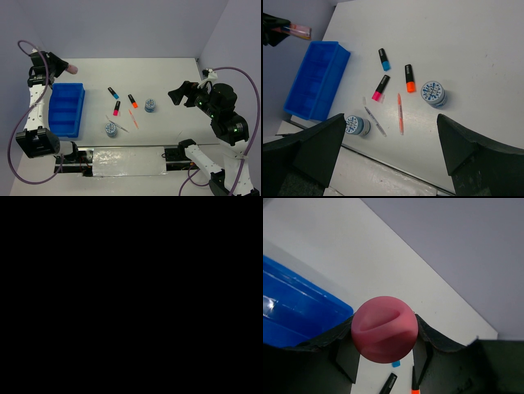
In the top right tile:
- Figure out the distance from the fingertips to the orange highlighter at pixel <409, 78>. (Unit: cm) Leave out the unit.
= 41.6
